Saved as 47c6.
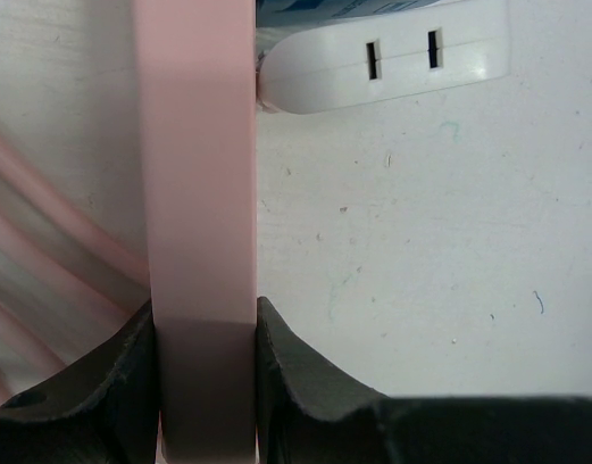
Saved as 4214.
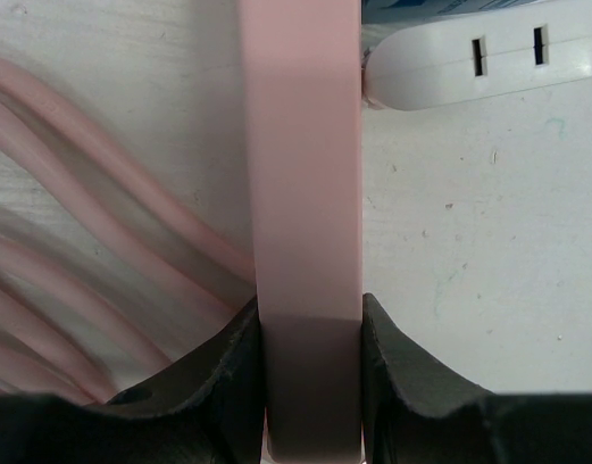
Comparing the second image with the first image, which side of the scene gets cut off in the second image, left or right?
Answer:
right
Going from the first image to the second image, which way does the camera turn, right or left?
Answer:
left
